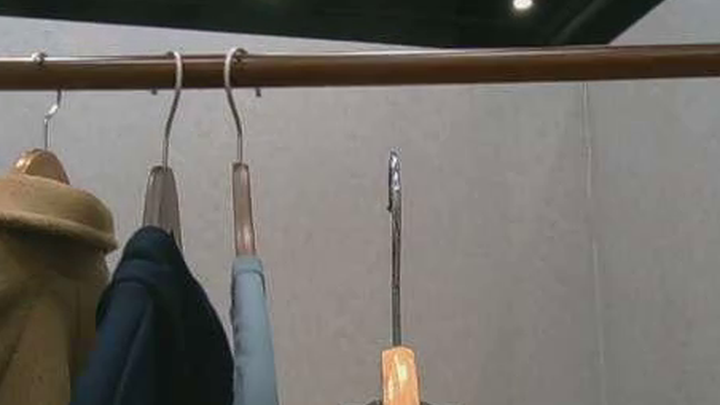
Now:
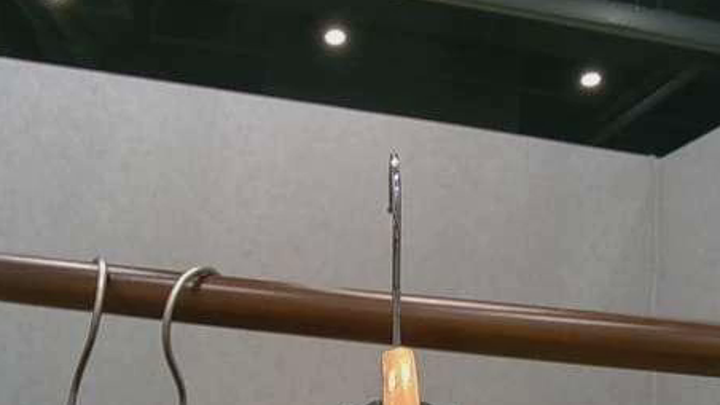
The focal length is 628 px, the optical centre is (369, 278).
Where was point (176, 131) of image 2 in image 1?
hidden
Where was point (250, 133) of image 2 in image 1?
hidden
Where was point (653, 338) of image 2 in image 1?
[519, 63]
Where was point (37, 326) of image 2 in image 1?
hidden
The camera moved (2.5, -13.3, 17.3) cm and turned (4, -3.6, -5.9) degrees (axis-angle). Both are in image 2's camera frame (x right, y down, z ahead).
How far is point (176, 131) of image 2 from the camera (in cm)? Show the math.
In image 1: hidden, so can't triangulate
Depth ≈ 177.3 cm
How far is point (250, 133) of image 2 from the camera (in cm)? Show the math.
In image 1: hidden, so can't triangulate
Depth ≈ 179.2 cm
